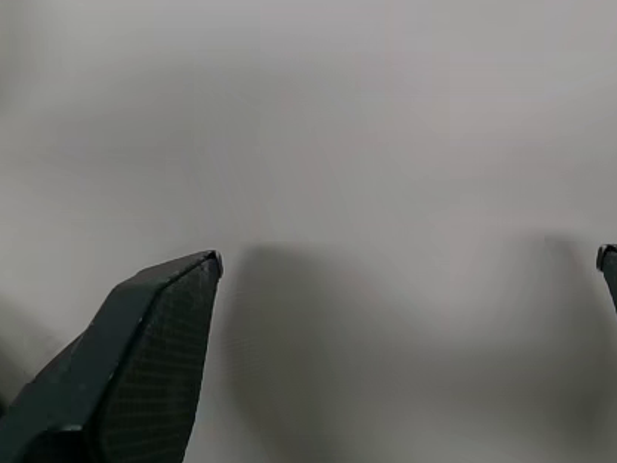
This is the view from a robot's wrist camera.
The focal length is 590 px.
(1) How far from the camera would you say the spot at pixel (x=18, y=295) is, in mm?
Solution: approx. 120 mm
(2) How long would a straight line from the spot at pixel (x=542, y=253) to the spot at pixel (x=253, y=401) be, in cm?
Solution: approx. 6.2 cm
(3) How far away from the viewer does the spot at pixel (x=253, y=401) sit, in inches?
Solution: approx. 4.2 in
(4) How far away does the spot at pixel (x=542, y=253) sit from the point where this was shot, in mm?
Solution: approx. 112 mm
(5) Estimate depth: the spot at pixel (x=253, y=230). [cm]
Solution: approx. 11.7 cm
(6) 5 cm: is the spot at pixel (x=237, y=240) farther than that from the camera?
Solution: yes
